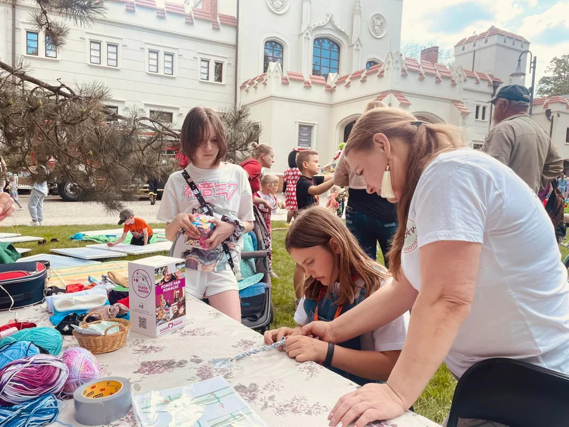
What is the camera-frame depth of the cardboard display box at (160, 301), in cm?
125.2
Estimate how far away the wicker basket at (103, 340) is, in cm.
113.1
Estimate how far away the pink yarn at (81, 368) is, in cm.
92.6
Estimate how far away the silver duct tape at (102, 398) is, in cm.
80.8
